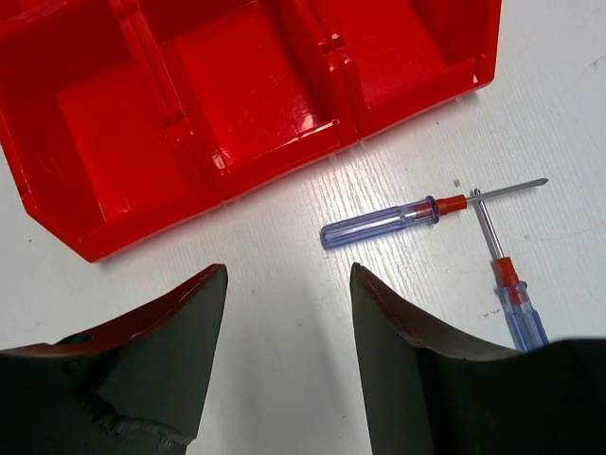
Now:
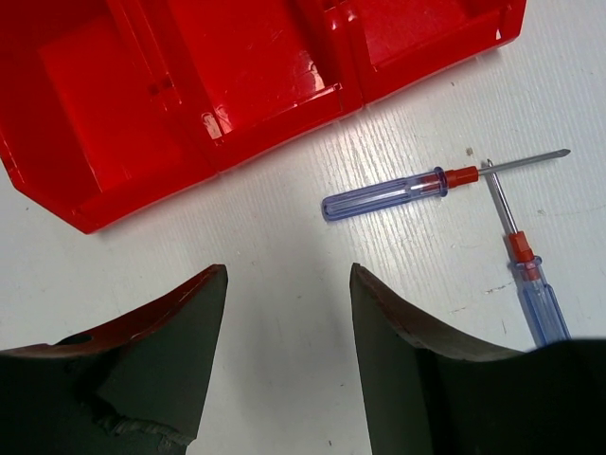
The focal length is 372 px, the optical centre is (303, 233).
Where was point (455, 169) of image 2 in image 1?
[445, 197]
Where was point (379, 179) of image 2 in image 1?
[374, 209]
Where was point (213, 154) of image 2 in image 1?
[219, 183]
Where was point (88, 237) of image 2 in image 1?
[91, 267]
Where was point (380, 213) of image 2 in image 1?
[376, 241]
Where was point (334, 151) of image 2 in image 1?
[331, 183]
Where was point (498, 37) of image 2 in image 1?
[475, 81]
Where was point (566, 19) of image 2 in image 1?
[532, 69]
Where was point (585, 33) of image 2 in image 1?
[549, 81]
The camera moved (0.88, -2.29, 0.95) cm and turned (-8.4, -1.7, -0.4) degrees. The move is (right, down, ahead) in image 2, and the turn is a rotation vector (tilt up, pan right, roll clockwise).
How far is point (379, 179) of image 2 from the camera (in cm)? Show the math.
Same point in image 1: (374, 209)
Lens distortion: small
Without the rotation = (374, 209) rotated by (8.4, 1.7, 0.4) degrees = (387, 154)
Disparity in y = 154 − 179 = -25 px
Pixels from centre = 154 − 233 = -79 px
Depth = (focal length × move down − pixels from centre × move ahead) / disparity = (372 × (-2.29) − (-79) × 0.95) / (-25) = (-851.88 − (-75.05)) / (-25) = -776.83 / (-25) = 31.1 cm
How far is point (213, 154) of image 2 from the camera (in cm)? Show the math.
Same point in image 1: (219, 183)
Lens distortion: small
Without the rotation = (219, 183) rotated by (8.4, 1.7, 0.4) degrees = (229, 126)
Disparity in y = 126 − 154 = -28 px
Pixels from centre = 126 − 233 = -107 px
Depth = (focal length × move down − pixels from centre × move ahead) / disparity = (372 × (-2.29) − (-107) × 0.95) / (-28) = (-851.88 − (-101.65)) / (-28) = -750.23 / (-28) = 26.8 cm
